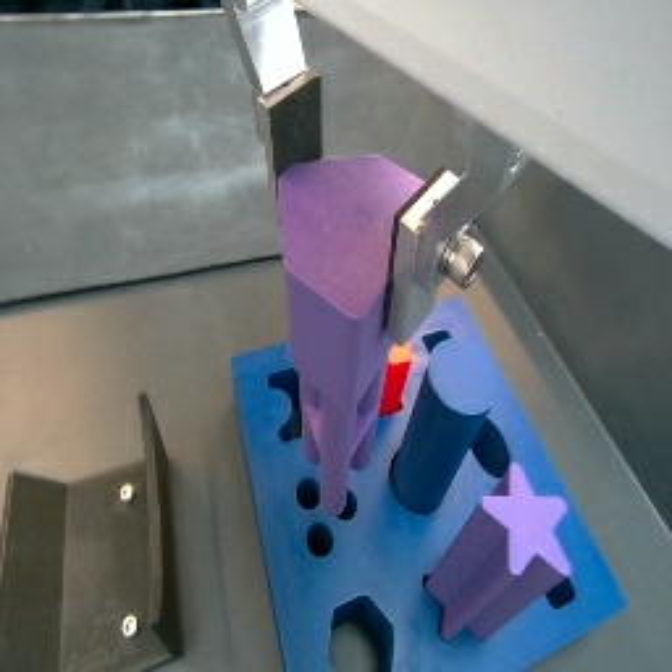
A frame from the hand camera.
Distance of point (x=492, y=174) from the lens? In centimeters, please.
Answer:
9.6cm.
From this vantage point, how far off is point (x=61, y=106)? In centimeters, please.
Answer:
41.4cm.
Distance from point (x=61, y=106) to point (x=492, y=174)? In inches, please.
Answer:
18.5in.
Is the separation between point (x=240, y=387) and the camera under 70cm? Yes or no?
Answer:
Yes.
